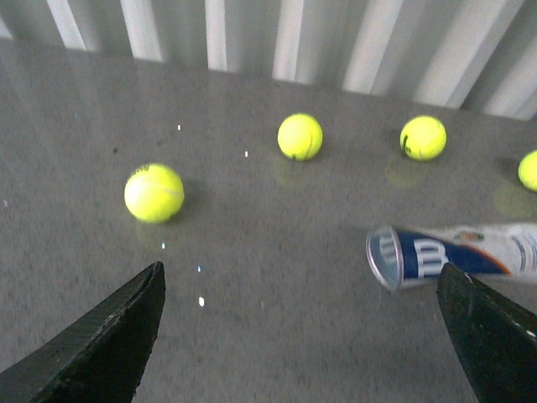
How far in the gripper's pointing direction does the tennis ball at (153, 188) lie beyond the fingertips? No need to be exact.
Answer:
0.26 m
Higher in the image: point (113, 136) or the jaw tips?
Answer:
point (113, 136)
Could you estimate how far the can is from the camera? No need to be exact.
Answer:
0.34 m
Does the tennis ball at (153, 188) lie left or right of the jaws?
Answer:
left
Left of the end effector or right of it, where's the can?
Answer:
right
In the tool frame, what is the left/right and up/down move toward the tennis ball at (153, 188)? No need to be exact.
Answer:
left 0.14 m; down 0.10 m
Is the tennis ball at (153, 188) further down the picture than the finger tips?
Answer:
no
